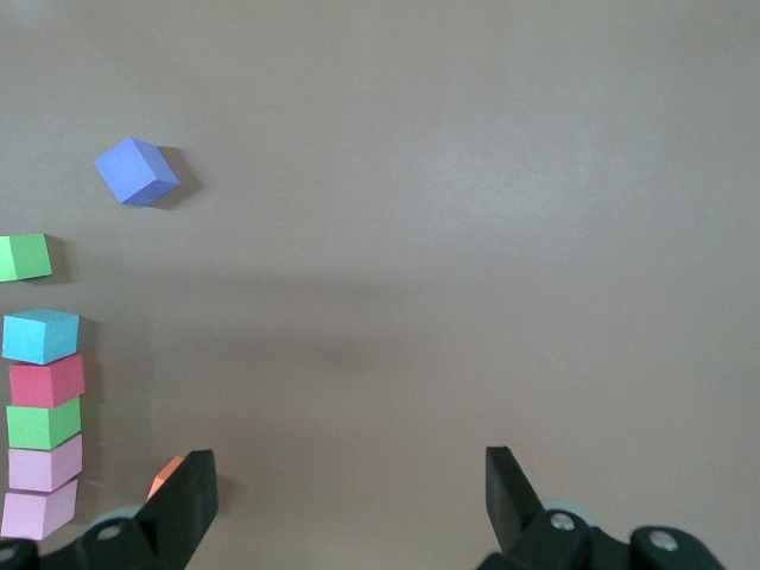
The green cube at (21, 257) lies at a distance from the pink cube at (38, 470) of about twelve inches.
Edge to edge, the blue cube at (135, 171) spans three inches.
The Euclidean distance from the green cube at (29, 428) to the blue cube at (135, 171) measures fifteen inches.
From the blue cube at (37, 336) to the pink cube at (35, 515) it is ten inches.
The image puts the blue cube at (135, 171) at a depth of twenty-two inches.
